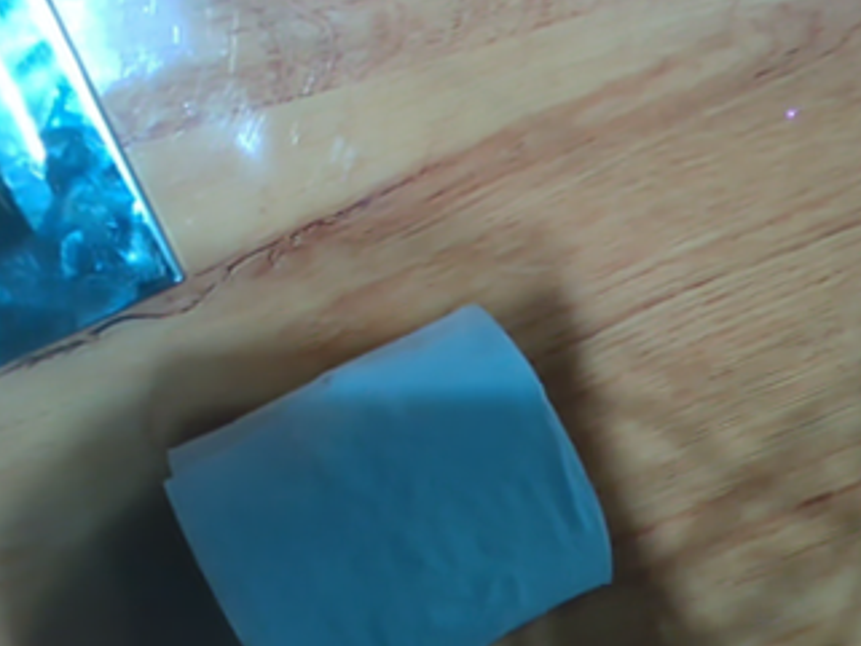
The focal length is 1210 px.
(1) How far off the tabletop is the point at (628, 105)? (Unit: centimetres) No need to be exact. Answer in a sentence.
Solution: Its height is 0 centimetres.
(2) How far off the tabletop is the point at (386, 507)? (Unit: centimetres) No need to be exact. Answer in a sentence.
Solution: It's 9 centimetres up.
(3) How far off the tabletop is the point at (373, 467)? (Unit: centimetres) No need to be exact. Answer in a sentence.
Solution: Its height is 8 centimetres.
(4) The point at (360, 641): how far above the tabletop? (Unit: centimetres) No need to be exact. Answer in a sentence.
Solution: Its height is 9 centimetres.
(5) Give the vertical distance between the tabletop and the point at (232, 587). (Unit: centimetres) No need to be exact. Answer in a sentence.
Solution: It's 9 centimetres up.
